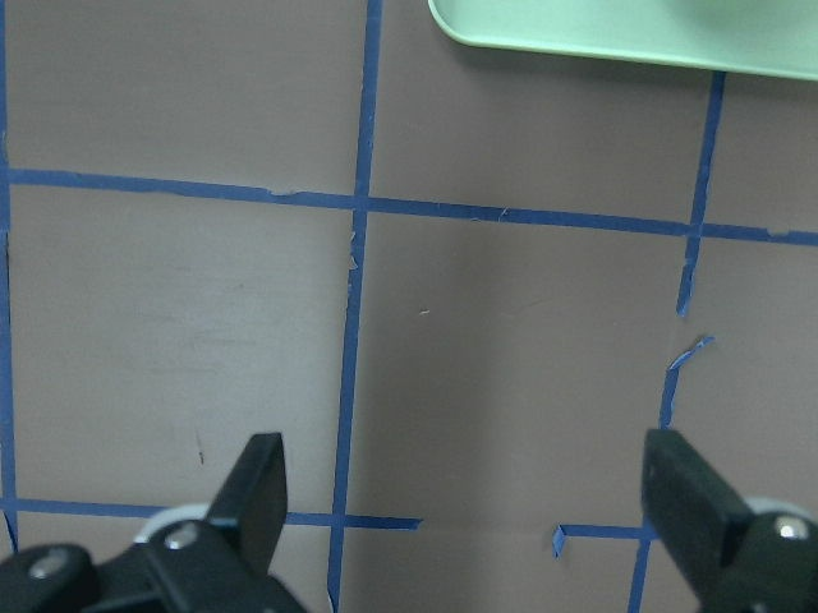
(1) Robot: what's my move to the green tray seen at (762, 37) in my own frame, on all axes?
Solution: 21.7 cm right, 16.6 cm up and 29.3 cm forward, relative to the hand.
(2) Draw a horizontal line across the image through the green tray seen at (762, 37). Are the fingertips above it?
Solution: No.
